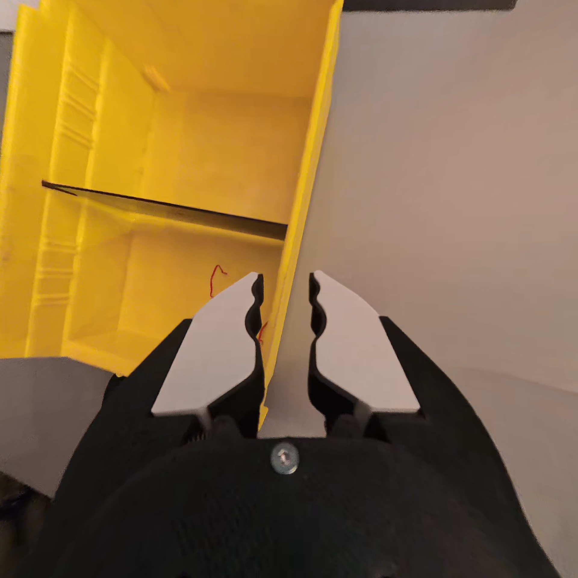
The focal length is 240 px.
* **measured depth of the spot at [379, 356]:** 7.8 centimetres
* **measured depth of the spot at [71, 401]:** 29.3 centimetres
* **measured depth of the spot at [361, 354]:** 7.9 centimetres
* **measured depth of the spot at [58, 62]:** 18.1 centimetres
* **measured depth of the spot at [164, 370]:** 7.4 centimetres
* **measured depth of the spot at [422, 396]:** 6.7 centimetres
